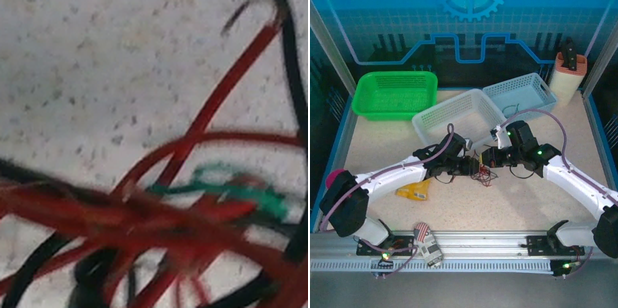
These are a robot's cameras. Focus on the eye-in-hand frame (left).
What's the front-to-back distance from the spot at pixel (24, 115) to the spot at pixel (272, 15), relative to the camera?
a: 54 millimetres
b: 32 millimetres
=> a
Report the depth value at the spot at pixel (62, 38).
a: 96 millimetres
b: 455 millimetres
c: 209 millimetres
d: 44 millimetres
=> c
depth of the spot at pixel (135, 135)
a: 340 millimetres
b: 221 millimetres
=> b
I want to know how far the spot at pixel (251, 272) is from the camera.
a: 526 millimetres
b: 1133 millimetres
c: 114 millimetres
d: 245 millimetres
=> d
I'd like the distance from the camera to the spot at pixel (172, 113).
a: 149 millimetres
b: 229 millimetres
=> b
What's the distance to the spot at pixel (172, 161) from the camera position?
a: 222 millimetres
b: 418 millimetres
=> a
